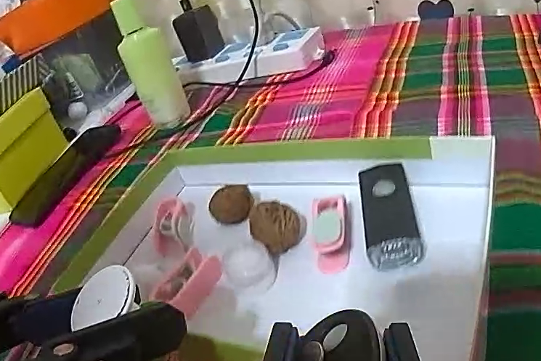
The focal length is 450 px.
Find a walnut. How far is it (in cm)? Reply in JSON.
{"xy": [275, 224], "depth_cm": 24.6}
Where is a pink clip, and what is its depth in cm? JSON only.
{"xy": [332, 247], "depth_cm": 22.5}
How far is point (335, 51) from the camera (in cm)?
49.1
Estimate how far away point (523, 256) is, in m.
0.213
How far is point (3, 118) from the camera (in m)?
0.428
